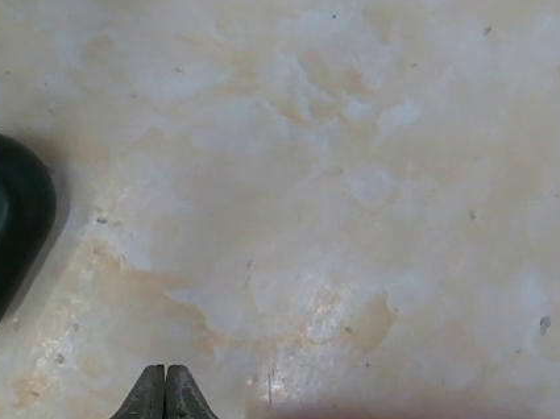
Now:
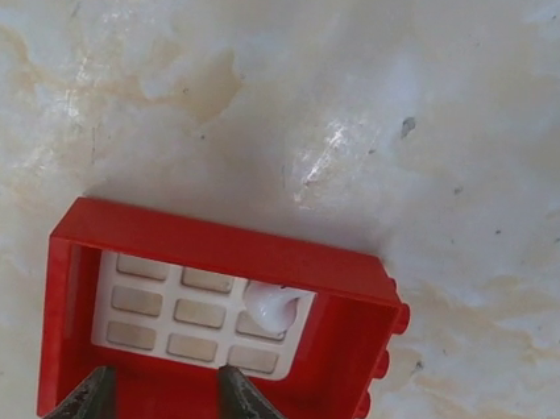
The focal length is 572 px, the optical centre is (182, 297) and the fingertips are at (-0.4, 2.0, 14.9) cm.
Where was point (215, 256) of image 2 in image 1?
out of view
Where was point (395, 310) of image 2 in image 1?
out of view
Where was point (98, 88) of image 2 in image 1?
[270, 340]
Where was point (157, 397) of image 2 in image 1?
out of view
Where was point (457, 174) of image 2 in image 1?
out of view
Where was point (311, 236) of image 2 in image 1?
out of view
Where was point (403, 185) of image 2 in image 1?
[553, 374]
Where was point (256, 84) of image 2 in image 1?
[408, 314]
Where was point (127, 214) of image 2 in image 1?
out of view
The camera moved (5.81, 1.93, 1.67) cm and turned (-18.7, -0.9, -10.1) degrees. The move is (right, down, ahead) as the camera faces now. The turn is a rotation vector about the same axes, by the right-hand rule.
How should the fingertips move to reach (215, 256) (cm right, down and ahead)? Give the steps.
Same point in image 1: out of view, so can't triangulate
Estimated depth ≈ 15.7 cm
Right of the camera = (x − centre x) × depth / focal length = (215 − 182) × 15.7 / 572 = 0.9 cm
Down from the camera = (y − centre y) × depth / focal length = (256 − 297) × 15.7 / 572 = -1.1 cm
From the fingertips = (right, down, depth) − fingertips = (0.9, -1.1, 15.7) − (-0.4, 2.0, 14.9) = (1.3, -3.1, 0.8) cm
Between the fingers? no
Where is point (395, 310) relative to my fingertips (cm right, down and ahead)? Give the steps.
Same point in image 1: out of view, so can't triangulate
Estimated depth ≈ 15.3 cm
Right of the camera = (x − centre x) × depth / focal length = (395 − 182) × 15.3 / 572 = 5.7 cm
Down from the camera = (y − centre y) × depth / focal length = (310 − 297) × 15.3 / 572 = 0.3 cm
From the fingertips = (right, down, depth) − fingertips = (5.7, 0.3, 15.3) − (-0.4, 2.0, 14.9) = (6.1, -1.7, 0.4) cm
Between the fingers? no
